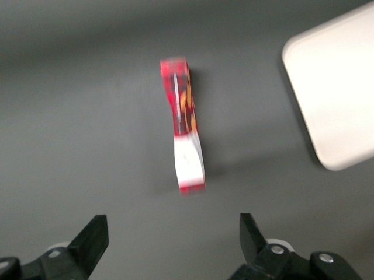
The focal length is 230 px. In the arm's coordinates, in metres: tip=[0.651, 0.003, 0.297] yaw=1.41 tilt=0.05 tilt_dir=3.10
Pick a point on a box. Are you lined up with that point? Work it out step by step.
Box: pixel (186, 125)
Going straight down, the gripper lands at: (181, 161)
Offset right in the picture: about 0.010 m
Offset up in the picture: about 0.055 m
Picture right, in the arm's axes = (cos(yaw), sin(yaw)) = (cos(1.41), sin(1.41)) = (0.160, 0.987)
Picture up, in the arm's axes = (-sin(yaw), cos(yaw)) = (-0.987, 0.160)
Move = offset right * picture right + offset up * picture up = 0.010 * (0.160, 0.987) + 0.055 * (-0.987, 0.160) = (-0.053, 0.019) m
Goal = tip + move = (0.651, 0.003) + (-0.053, 0.019) = (0.598, 0.022) m
Distance to move = sqrt((-0.053)^2 + 0.019^2) = 0.056 m
Lined up (within 0.02 m)? 0.056 >= 0.02, so no
